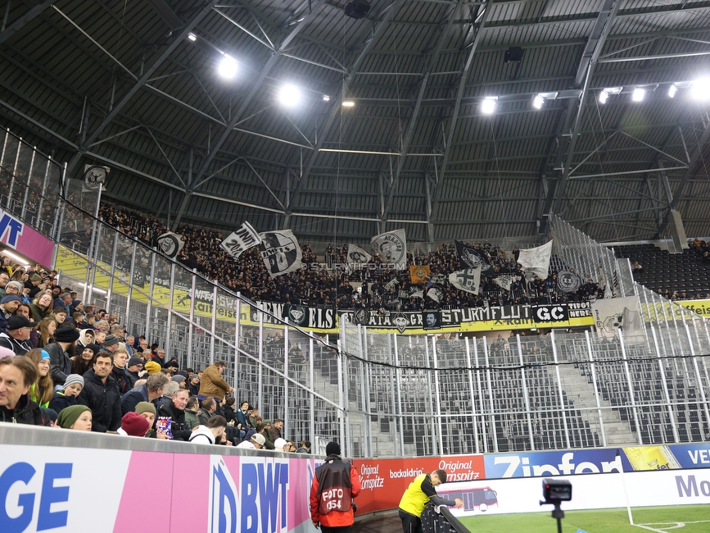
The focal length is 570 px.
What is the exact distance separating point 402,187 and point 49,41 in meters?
19.6

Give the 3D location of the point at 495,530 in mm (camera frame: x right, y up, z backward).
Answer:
(2594, -4891, -10560)

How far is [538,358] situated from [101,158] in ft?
63.1

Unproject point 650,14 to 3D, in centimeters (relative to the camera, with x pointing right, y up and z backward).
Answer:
(1342, 1144, -2590)

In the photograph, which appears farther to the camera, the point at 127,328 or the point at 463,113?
the point at 463,113

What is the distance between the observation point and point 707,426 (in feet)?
54.1

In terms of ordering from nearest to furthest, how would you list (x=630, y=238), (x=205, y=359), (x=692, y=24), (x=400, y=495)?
(x=205, y=359) → (x=400, y=495) → (x=692, y=24) → (x=630, y=238)

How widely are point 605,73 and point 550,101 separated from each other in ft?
9.71

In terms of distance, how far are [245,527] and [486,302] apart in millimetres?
25745

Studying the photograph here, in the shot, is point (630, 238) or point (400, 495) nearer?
point (400, 495)

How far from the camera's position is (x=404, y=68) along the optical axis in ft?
89.9

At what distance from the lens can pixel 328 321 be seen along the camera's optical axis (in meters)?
26.5

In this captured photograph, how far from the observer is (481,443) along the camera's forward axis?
16.2 metres

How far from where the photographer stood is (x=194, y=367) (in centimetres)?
1142

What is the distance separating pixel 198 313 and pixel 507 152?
25.6 meters

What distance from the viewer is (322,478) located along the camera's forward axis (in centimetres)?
712

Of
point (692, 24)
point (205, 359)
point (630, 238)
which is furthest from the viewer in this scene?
point (630, 238)

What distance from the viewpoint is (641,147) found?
1310 inches

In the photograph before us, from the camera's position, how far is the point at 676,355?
724 inches

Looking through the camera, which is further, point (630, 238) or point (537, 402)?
point (630, 238)

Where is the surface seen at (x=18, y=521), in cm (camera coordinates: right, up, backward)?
(-112, -85, -190)

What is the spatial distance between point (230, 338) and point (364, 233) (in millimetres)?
24053

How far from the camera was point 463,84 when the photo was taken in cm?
2657
